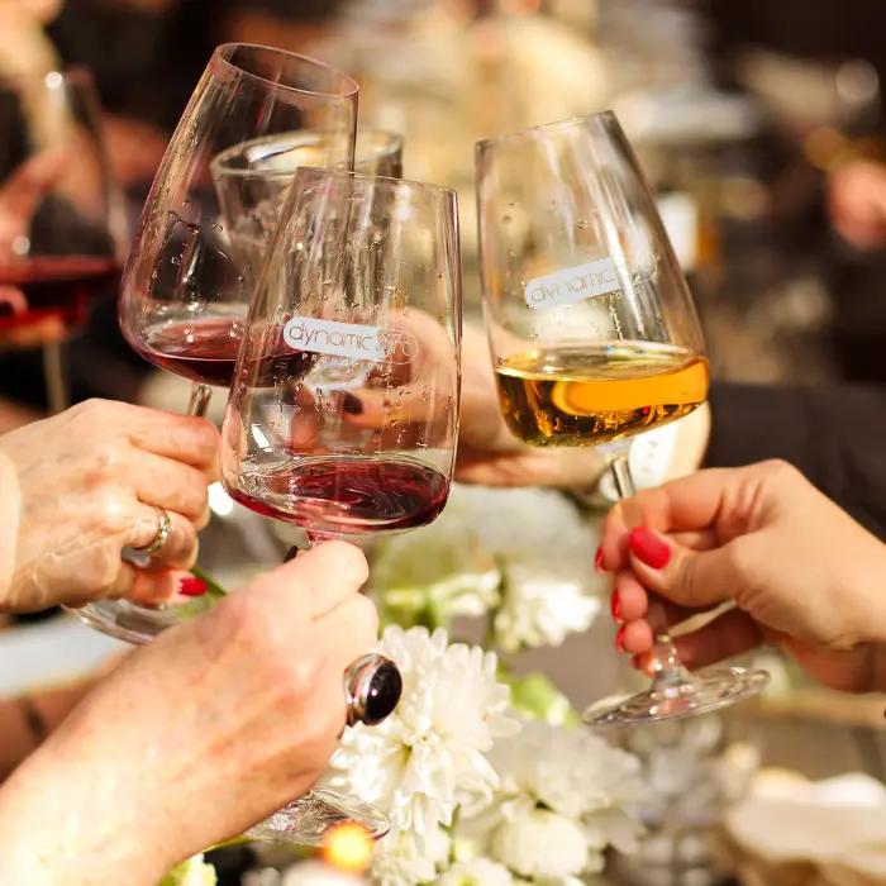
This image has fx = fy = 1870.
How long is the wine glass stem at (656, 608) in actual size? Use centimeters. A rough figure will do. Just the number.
10

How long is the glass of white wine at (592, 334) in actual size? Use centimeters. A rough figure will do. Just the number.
24

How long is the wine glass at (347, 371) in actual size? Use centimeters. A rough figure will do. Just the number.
22

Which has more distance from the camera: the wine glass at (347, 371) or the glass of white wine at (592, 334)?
glass of white wine

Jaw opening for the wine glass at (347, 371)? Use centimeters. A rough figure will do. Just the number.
7

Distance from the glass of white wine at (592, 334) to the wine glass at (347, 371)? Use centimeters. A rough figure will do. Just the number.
14

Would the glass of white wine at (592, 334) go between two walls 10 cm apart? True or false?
true

